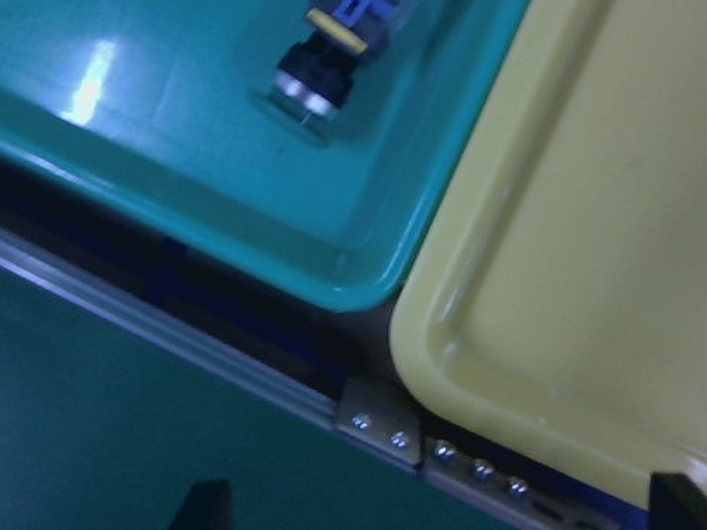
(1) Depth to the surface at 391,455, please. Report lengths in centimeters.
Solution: 23.9 centimeters
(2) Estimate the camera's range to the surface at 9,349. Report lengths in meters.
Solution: 0.247 meters
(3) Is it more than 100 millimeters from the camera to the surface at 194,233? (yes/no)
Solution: yes
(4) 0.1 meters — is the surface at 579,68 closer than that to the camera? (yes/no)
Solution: no
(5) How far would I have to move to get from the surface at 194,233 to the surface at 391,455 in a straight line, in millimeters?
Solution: 116 millimeters
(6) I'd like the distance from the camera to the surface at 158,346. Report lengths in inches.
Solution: 9.4 inches
